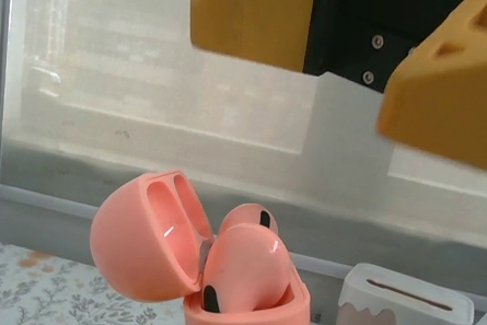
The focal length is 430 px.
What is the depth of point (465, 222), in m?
0.770
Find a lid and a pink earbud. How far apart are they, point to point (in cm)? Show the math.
Lid: at (151, 238), depth ≈ 6.4 cm
Pink earbud: at (248, 268), depth ≈ 6.8 cm
Difference in the image plane ≈ 1.5 cm
Depth difference = 6.8 - 6.4 = 0.4 cm
Distance = √(difference in the image plane² + depth difference²) = √(1.5² + 0.4²) = 1.6 cm
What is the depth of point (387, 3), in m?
0.158
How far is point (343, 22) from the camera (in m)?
0.174
